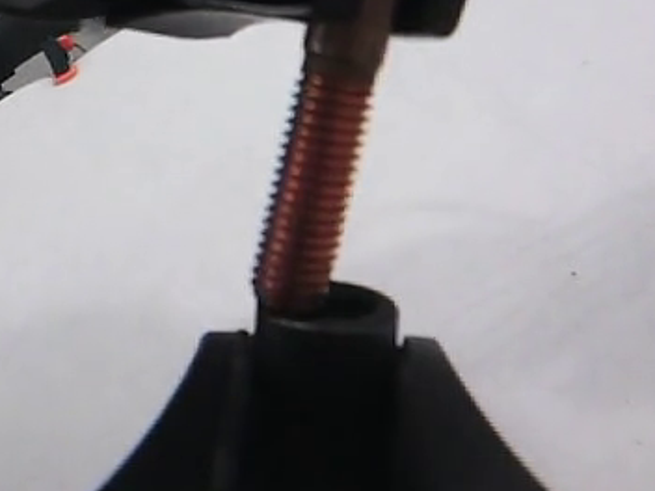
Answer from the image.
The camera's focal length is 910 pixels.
| further back: the sleeve @ (319, 471) or the surface at (473, 454) | the sleeve @ (319, 471) |
| depth reading for the surface at (335, 378) | 10.7 centimetres |
| 3D distance between the sleeve @ (319, 471) and the surface at (112, 90) | 50.9 centimetres |
| camera distance the surface at (93, 45) minus the surface at (358, 467) | 53.9 centimetres |
| range to the surface at (112, 90) | 58.3 centimetres |
| the surface at (54, 441) observed depth | 39.1 centimetres |
| direct distance the surface at (93, 45)–the surface at (335, 378) | 59.1 centimetres |
